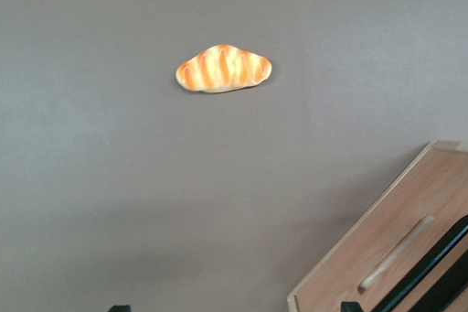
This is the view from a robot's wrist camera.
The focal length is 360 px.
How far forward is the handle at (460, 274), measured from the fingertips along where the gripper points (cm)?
12.7 cm more.
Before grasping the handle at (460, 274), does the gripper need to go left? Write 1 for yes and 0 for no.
0
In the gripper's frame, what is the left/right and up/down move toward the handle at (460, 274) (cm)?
Shift 18.2 cm to the right and 4.9 cm down.
